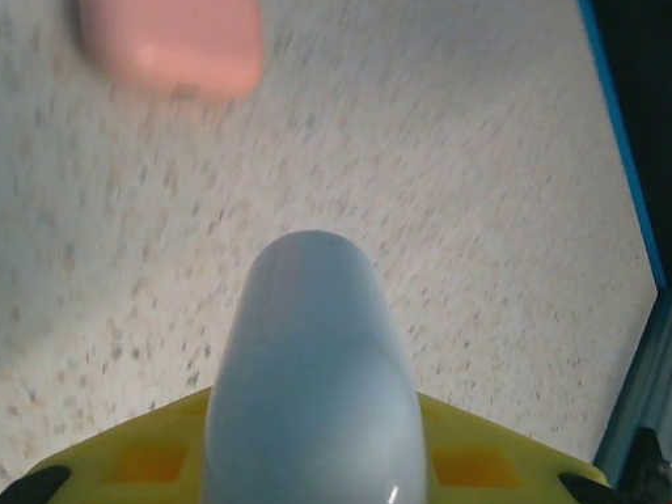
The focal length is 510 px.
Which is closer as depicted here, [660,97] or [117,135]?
[117,135]

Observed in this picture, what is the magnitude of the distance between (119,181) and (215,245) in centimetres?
3.7

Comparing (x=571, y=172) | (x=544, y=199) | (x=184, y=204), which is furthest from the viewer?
(x=571, y=172)

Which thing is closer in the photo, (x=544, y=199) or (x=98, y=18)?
(x=98, y=18)

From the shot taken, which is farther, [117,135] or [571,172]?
[571,172]

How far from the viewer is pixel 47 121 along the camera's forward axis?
0.13 metres

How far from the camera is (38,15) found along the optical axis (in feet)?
0.44

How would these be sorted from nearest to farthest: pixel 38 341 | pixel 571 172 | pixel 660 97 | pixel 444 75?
pixel 38 341 < pixel 444 75 < pixel 571 172 < pixel 660 97

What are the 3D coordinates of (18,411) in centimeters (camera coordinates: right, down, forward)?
(-7.9, 4.0, 12.4)

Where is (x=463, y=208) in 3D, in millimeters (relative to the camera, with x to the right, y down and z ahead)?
(70, -24, 285)

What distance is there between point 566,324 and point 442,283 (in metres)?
0.15

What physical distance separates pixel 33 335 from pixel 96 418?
0.094ft

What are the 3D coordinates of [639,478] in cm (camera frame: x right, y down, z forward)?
(23.3, 17.4, 41.2)

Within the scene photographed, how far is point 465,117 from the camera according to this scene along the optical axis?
0.977 feet

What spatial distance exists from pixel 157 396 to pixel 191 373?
13 mm

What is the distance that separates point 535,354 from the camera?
328 mm

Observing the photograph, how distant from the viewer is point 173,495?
5.7 centimetres

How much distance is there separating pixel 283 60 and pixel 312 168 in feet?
0.14

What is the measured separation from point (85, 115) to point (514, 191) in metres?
0.27

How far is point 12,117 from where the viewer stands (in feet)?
0.42

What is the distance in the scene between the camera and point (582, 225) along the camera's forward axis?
16.14 inches

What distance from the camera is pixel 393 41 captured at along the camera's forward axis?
254 mm

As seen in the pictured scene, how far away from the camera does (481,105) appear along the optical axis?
1.025 ft
